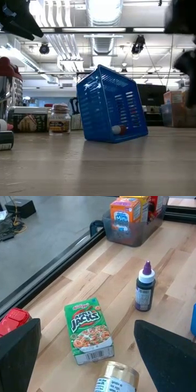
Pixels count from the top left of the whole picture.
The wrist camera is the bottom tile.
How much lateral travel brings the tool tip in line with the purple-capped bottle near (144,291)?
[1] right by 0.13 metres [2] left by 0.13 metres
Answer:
1
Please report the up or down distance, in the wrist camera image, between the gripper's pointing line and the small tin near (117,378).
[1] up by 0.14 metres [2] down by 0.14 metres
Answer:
2
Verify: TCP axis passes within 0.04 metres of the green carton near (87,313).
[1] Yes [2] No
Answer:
2
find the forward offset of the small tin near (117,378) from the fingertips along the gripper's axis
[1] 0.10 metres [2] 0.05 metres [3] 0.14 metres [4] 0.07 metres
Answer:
1
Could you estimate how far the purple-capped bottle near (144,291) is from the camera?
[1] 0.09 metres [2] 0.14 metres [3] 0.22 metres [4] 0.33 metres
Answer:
4
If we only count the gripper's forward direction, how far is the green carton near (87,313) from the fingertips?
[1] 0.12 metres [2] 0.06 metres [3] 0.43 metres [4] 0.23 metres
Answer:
4
